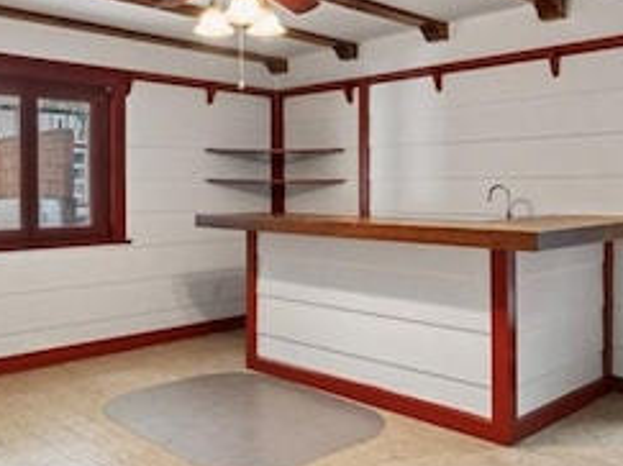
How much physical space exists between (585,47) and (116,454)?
148 inches

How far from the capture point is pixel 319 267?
14.1 ft

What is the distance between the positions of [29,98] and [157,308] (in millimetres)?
1964

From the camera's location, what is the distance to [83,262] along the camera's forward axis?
5152mm

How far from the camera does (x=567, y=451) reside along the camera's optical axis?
338 centimetres

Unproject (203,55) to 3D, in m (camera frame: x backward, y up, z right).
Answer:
(-5.87, 1.60, -0.96)

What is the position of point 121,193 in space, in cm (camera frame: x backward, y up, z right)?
(-535, 34, -153)

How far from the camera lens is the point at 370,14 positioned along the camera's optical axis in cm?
478

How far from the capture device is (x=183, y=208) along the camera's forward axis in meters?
5.83

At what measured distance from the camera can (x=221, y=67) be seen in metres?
6.05

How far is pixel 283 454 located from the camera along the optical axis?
3.30 metres

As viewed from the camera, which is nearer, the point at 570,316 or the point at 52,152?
the point at 570,316

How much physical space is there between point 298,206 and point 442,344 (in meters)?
3.00

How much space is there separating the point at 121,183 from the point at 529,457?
3.61m

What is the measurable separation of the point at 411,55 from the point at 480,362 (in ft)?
9.37

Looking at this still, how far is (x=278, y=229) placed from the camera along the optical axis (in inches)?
163

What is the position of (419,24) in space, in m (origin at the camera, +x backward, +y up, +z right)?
(-5.07, 1.61, 0.82)

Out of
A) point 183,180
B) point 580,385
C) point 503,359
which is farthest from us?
point 183,180

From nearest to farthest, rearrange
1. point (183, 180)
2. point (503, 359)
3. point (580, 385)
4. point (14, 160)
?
point (503, 359), point (580, 385), point (14, 160), point (183, 180)

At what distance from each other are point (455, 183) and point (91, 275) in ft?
9.55

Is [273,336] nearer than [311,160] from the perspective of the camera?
Yes

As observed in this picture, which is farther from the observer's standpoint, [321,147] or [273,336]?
[321,147]

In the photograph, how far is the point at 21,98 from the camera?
15.8 feet
